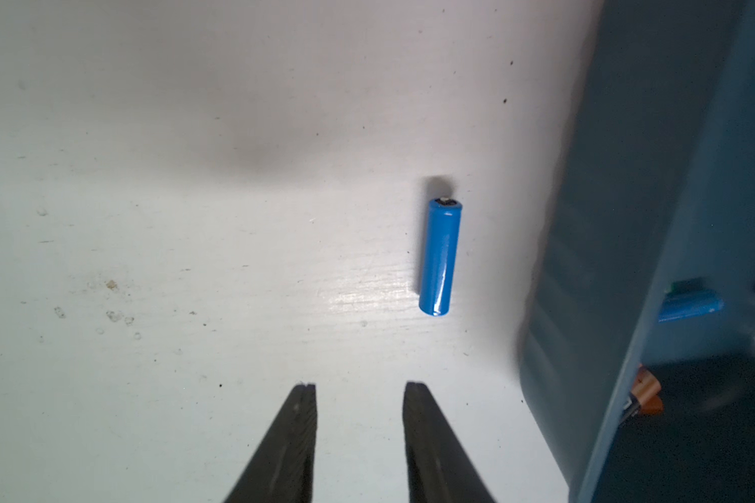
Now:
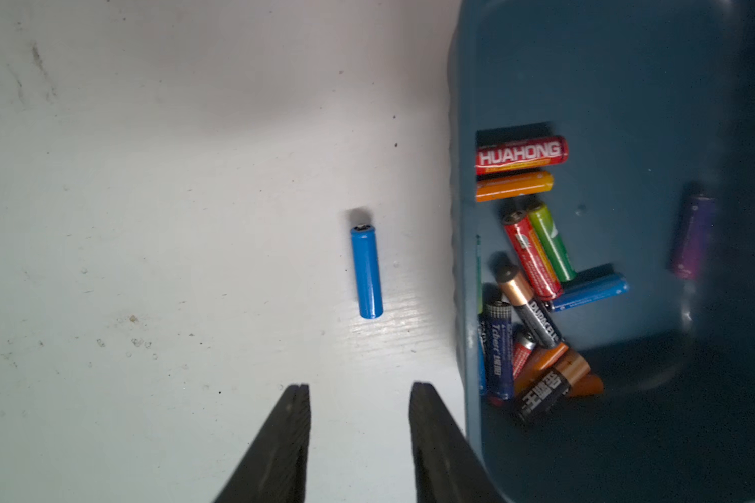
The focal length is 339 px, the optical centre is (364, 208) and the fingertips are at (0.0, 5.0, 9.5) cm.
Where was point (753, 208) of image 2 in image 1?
out of view
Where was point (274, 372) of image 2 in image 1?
[296, 367]
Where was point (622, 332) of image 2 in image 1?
[689, 351]
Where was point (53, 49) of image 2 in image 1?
out of view
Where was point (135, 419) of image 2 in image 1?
[103, 410]
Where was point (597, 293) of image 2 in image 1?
[688, 309]
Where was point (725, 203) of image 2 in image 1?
out of view
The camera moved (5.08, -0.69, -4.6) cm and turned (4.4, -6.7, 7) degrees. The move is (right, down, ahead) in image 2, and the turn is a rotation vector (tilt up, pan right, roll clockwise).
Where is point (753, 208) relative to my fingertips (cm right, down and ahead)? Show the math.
Same point in image 1: out of view, so can't triangulate
Depth by eye ~ 16.5 cm
Right of the camera ~ 19.1 cm
Down from the camera ~ 0.0 cm
From the fingertips = (right, down, depth) - fingertips = (19.1, 0.0, 16.5) - (0.0, 5.0, 9.5) = (19.1, -5.0, 7.0) cm
Would closing now pinch that exact spot? no
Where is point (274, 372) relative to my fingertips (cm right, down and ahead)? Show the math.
Same point in image 1: (296, 367)
Lens distortion: small
Without the rotation = (296, 367) rotated by (-4.4, 6.7, -7) degrees = (356, 403)
Disparity in x = 356 - 274 = 82 px
Pixels from centre = 356 - 364 = -8 px
Depth = (focal length * move right - pixels from centre * move ahead) / disparity = (339 * 5.08 - (-8) * (-4.6)) / 82 = (1722.12 - 36.8) / 82 = 1685.32 / 82 = 20.6 cm
Right of the camera ~ -5.4 cm
Down from the camera ~ 9.3 cm
From the fingertips = (right, down, depth) - fingertips = (-5.4, 9.3, 20.6) - (0.0, 5.0, 9.5) = (-5.4, 4.3, 11.1) cm
Would closing now pinch that exact spot? no
